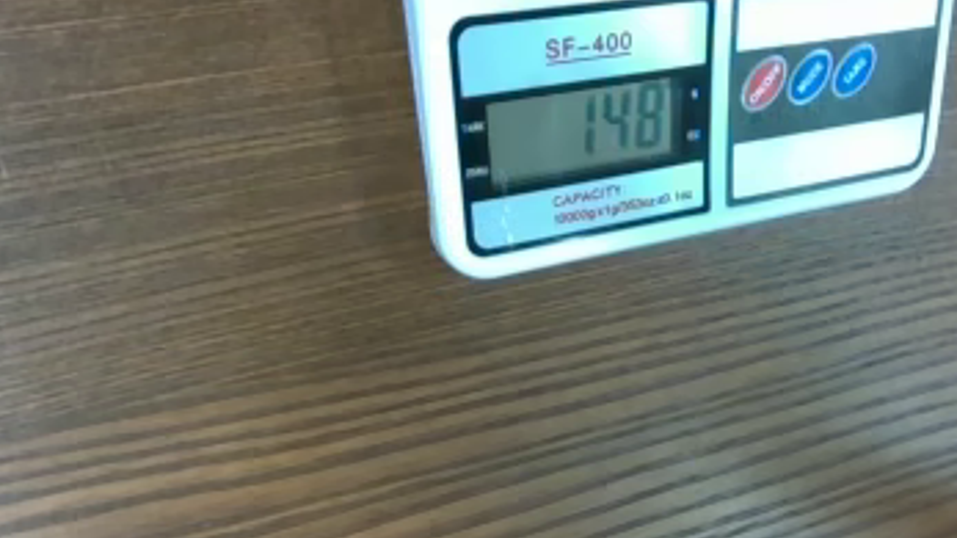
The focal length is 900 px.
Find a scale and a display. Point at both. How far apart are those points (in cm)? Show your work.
Scale: at (679, 23), depth ≈ 21.3 cm
Display: at (583, 131), depth ≈ 21.4 cm
Offset in the image plane ≈ 3.5 cm
Depth offset = 21.4 − 21.3 = 0.1 cm
Total distance = √(offset in the image plane² + depth offset²) = √(3.5² + 0.1²) = 3.5 cm
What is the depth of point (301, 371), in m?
0.221
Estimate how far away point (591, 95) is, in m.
0.211
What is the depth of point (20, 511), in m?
0.205
